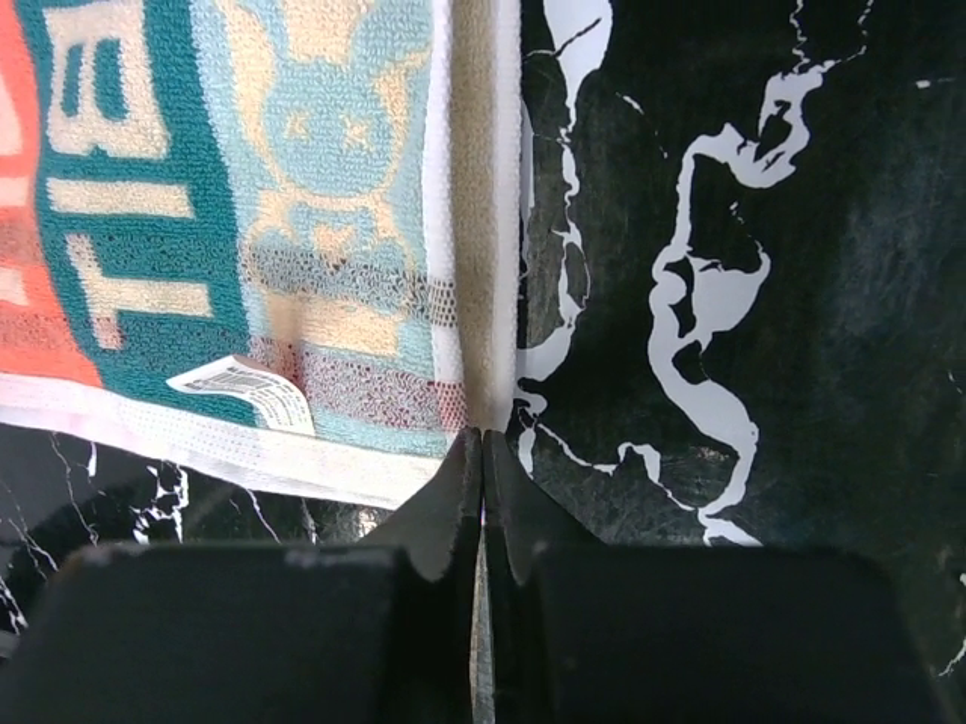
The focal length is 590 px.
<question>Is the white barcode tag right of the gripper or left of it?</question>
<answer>I'd say left.</answer>
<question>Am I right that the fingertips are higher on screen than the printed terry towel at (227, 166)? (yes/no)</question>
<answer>No.</answer>
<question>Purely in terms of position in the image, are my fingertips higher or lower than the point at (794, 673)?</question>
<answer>In the image, the fingertips appear higher than the point at (794, 673).</answer>
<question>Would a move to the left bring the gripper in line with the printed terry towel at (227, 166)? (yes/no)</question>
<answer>yes</answer>
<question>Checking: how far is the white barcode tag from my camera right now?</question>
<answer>It's 163mm away.</answer>
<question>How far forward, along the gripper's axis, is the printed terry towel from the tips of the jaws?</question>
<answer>Roughly 46mm ahead of the tips.</answer>
